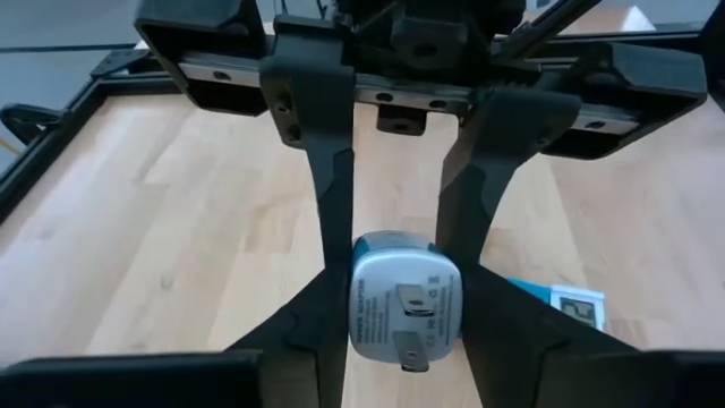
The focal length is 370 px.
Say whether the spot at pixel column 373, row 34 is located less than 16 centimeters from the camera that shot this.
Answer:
Yes.
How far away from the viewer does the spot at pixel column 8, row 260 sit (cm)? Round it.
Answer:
33 centimeters.
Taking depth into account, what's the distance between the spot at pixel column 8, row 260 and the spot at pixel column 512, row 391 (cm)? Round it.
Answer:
44 centimeters.
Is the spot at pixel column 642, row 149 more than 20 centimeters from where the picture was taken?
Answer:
Yes.
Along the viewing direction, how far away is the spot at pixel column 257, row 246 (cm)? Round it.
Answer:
32 centimeters.
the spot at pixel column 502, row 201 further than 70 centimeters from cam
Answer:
No.
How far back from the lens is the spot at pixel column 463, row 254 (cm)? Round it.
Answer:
11 centimeters.
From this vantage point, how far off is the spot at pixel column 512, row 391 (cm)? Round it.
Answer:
7 centimeters.
